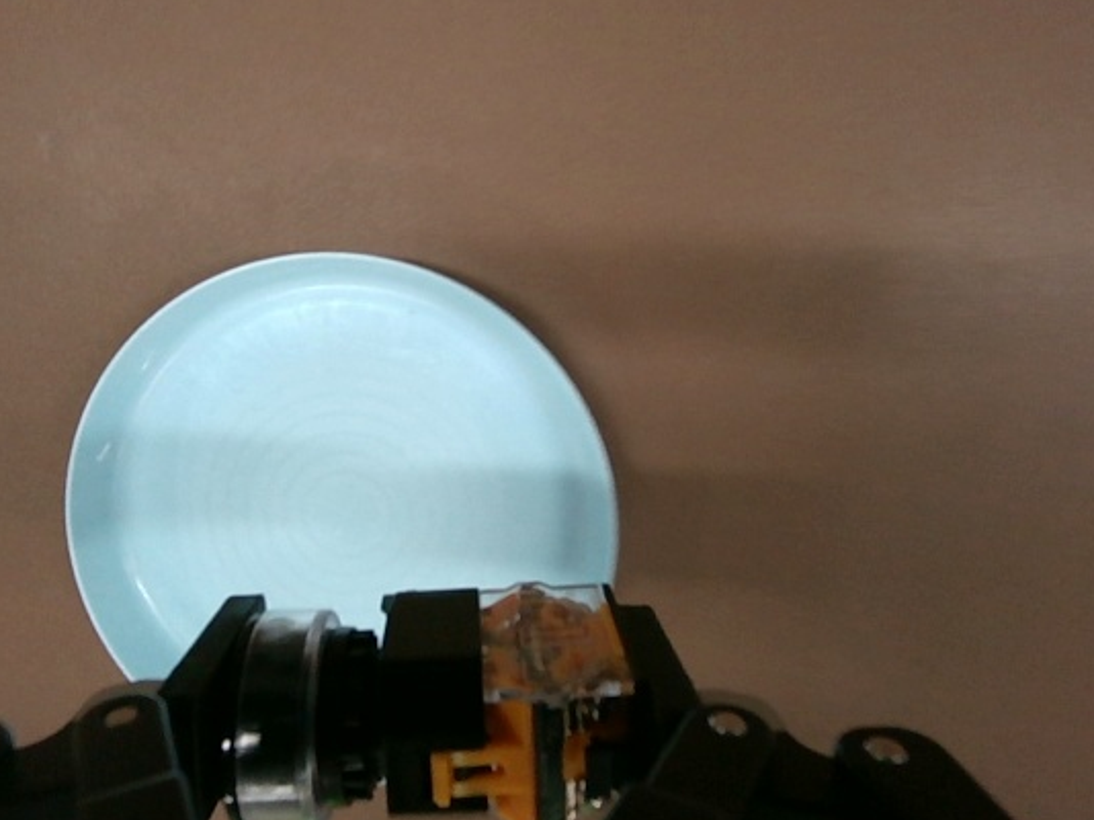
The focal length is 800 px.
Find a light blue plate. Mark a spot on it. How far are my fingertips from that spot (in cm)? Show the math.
Where the fingertips would meet: pixel (440, 659), depth ≈ 16.4 cm
Light blue plate: pixel (330, 431), depth ≈ 27.2 cm
Forward = object depth − fingertip depth = 27.2 − 16.4 = 10.8 cm
Right of the fingertips ≈ -4.4 cm
Down from the fingertips ≈ -3.8 cm
Straight-line distance = √(forward² + right² + down²) = √(10.8² + (-4.4)² + (-3.8)²) = 12.3 cm
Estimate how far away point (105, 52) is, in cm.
26.3
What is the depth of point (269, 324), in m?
0.266
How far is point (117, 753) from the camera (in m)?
0.102
